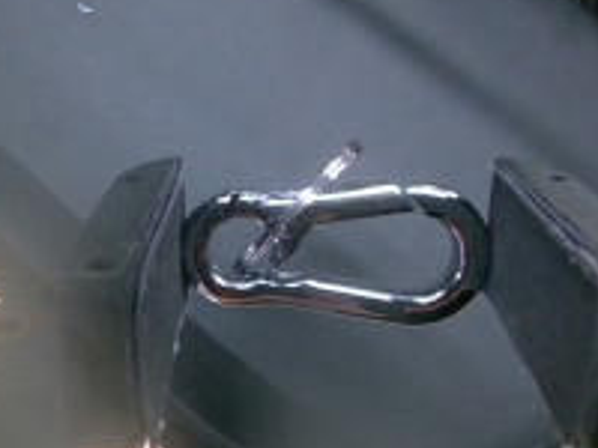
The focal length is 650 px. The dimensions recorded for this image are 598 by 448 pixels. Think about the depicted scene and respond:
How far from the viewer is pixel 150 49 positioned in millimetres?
164

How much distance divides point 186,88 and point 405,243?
68mm

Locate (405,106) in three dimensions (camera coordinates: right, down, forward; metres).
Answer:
(0.027, -0.031, 0.167)

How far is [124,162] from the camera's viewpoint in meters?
0.162

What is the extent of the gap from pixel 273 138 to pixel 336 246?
0.103 ft

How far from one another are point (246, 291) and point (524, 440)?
102 mm

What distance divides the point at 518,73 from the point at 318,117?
54mm

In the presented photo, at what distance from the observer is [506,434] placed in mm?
163

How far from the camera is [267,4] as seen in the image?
166 millimetres

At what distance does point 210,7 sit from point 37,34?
0.045 metres

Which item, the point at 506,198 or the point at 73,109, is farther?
the point at 73,109

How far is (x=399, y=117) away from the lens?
0.167 meters

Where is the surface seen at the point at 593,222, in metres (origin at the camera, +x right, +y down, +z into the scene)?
(0.036, 0.000, 0.081)

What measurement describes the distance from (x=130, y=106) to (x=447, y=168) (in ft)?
0.270

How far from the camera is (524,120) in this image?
0.552 feet

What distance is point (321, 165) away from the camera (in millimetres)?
165

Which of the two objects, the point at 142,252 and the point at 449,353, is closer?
the point at 142,252

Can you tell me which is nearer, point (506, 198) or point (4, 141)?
point (506, 198)

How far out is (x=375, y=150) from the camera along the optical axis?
16.6cm

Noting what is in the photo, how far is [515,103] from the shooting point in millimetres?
168

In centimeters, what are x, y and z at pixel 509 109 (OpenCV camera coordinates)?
(5.5, -3.0, 16.8)
